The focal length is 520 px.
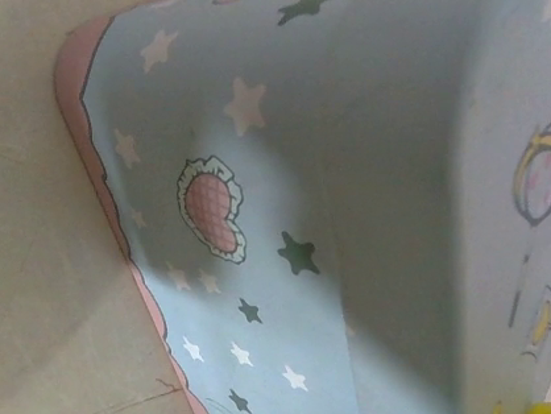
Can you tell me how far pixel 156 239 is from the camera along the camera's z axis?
92mm

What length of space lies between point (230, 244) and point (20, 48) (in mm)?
49

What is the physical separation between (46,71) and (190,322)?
53 mm

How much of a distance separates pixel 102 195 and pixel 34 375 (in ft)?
0.125

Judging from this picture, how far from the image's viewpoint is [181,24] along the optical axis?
0.074 meters

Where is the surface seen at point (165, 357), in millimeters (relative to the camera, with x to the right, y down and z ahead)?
(-27, 37, 123)

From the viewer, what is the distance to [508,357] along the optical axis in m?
0.071

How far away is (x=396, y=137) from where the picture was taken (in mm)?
50

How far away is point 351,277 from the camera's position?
0.202 feet

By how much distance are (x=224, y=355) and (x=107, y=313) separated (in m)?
0.029

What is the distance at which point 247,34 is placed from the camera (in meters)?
0.064

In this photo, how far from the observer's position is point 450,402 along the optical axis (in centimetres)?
6.2

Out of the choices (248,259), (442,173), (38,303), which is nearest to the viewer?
(442,173)

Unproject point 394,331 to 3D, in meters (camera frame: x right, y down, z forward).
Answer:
(0.014, 0.015, 0.062)

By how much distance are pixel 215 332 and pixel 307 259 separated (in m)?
0.038

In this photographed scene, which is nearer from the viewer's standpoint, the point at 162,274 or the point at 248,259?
the point at 248,259

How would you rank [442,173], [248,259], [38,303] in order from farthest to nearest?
1. [38,303]
2. [248,259]
3. [442,173]

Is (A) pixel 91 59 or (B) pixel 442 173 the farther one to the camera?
(A) pixel 91 59

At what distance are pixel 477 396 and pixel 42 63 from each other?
0.086m

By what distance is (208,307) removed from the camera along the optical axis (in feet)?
0.300

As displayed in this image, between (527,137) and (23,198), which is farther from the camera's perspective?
(23,198)

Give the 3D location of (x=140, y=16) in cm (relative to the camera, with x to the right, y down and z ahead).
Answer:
(-2.2, -3.1, 8.5)

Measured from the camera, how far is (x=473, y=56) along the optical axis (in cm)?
4.7
